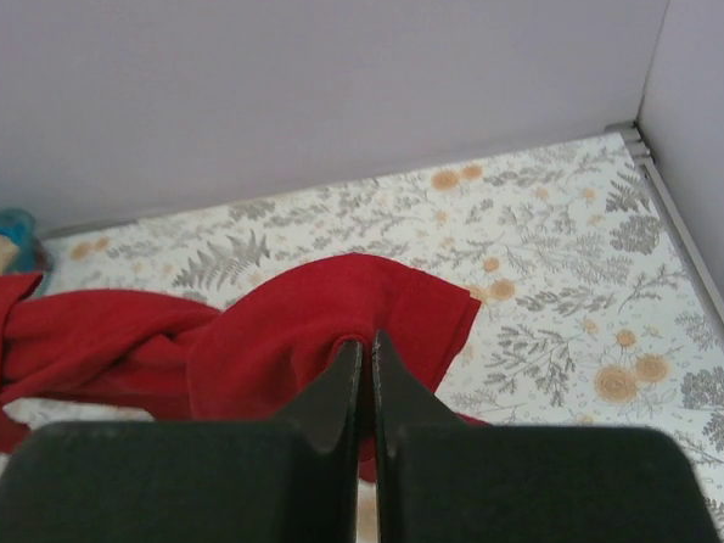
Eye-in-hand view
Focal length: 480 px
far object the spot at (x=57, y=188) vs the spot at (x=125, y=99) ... the spot at (x=57, y=188)
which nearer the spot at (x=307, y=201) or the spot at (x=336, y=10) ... the spot at (x=336, y=10)
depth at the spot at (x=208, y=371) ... 18 cm
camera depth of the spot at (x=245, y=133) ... 68 cm
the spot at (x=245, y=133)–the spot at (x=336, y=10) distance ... 22 cm
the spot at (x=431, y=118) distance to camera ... 66 cm
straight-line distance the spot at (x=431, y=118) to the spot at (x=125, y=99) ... 41 cm
